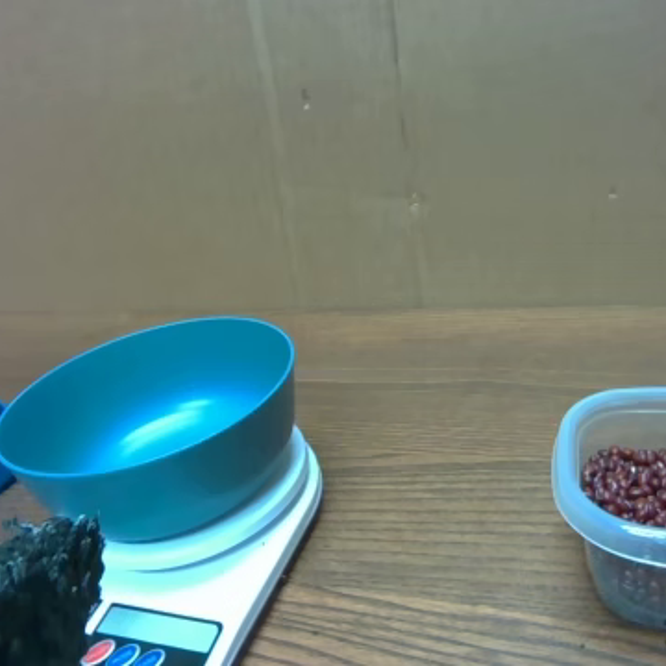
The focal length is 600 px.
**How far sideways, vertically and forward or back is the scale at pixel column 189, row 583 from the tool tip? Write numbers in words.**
Left one hundred eight millimetres, then down one hundred seventy-seven millimetres, then forward one hundred fifty-four millimetres.

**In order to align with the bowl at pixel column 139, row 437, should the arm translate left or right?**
Left.

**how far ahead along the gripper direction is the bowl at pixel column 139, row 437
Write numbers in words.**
Two hundred sixty-two millimetres.

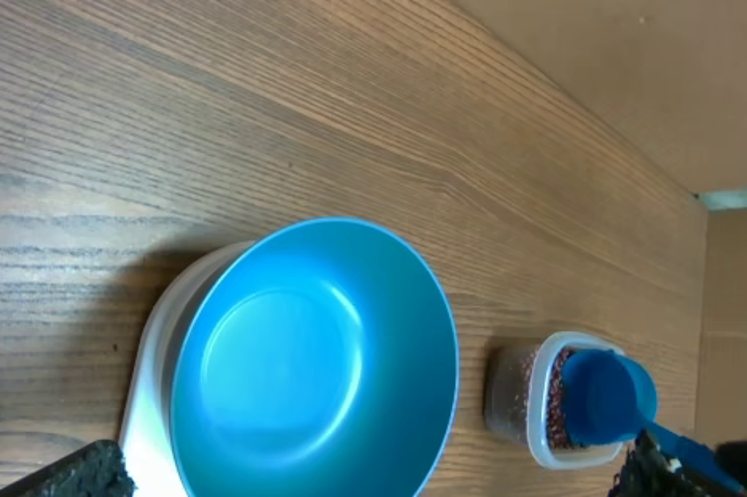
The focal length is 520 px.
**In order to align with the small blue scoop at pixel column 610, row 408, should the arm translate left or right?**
Right.

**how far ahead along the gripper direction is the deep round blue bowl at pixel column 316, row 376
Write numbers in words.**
One hundred eighty-nine millimetres.

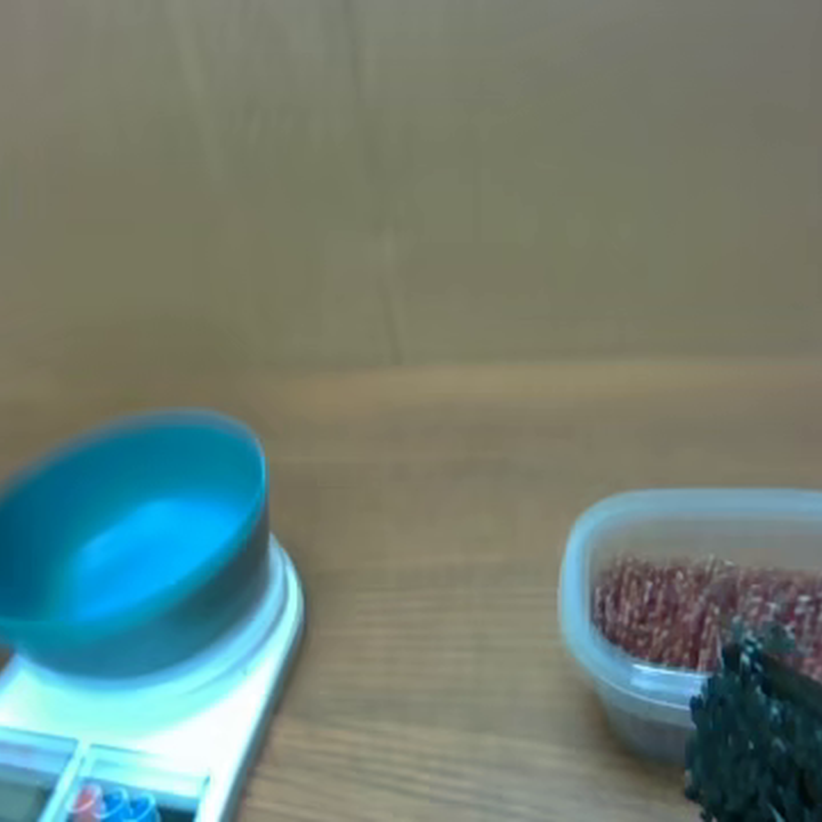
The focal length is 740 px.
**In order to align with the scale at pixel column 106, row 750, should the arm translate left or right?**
Left.

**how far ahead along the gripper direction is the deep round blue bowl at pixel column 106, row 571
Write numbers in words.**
Two hundred eighty-five millimetres.

